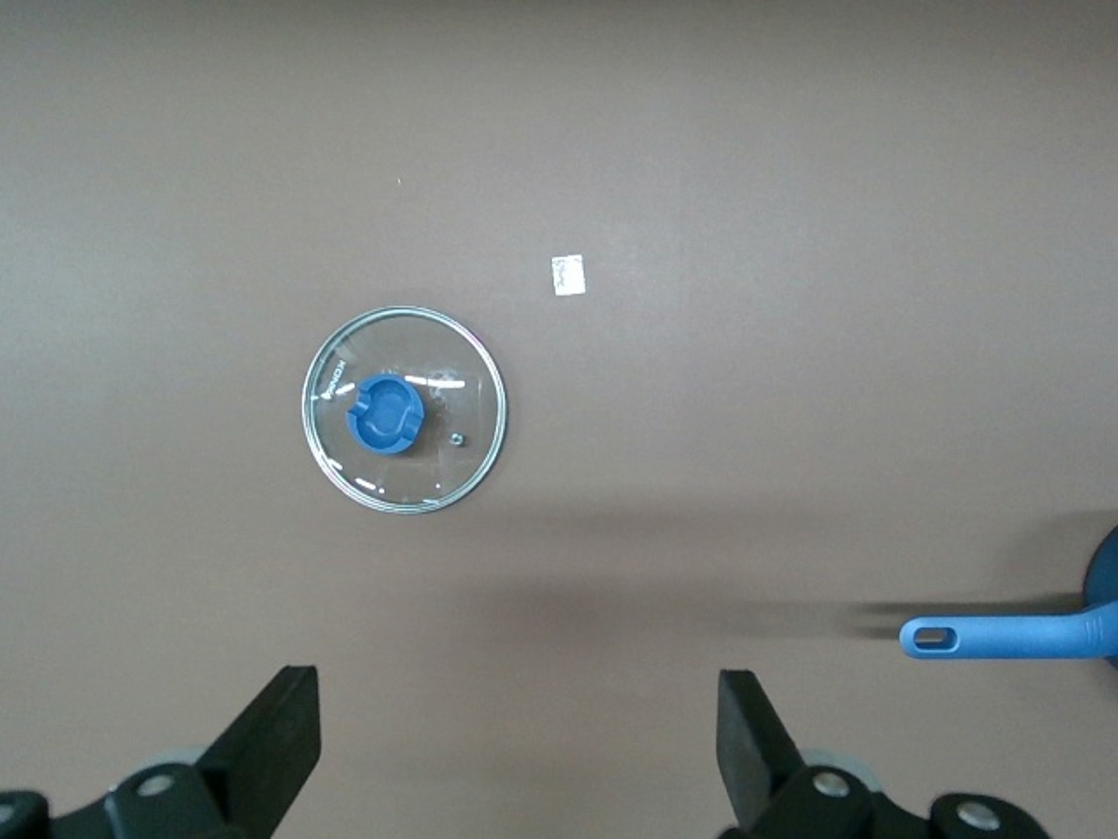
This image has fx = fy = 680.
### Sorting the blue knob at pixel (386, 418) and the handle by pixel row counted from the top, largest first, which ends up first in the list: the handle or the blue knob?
the handle

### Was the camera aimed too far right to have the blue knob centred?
yes

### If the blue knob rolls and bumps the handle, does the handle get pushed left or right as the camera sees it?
right

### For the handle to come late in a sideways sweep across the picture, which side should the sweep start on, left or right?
left

